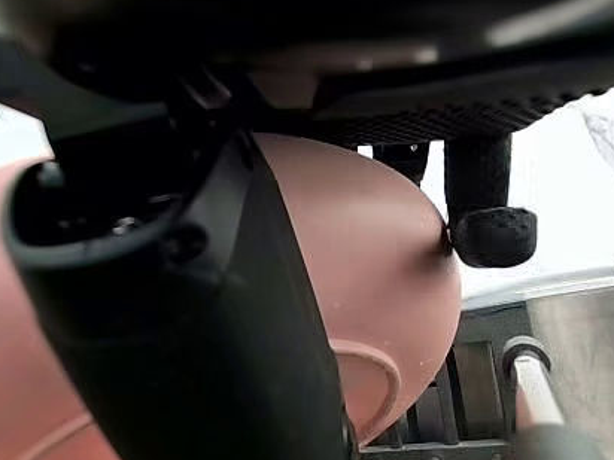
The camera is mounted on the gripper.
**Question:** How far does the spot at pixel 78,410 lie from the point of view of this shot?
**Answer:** 3.3 inches

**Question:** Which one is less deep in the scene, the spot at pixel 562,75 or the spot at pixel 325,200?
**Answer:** the spot at pixel 562,75

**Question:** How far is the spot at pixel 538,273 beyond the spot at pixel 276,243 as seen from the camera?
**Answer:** 10.3 inches

